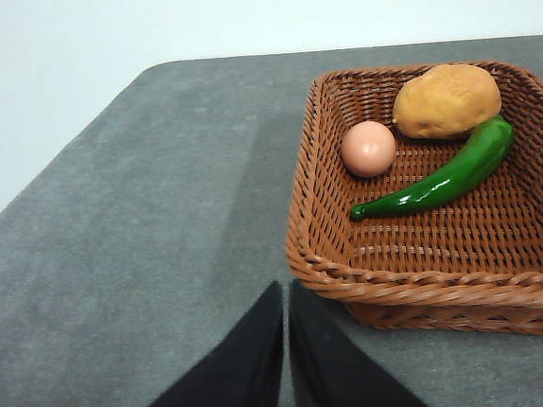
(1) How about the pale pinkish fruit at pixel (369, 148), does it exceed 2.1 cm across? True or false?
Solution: True
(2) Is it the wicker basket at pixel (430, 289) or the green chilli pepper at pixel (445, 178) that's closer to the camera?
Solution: The wicker basket
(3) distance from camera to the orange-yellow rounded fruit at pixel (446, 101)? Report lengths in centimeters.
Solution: 35.2 cm
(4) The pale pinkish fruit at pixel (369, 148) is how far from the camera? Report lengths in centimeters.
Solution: 33.2 cm
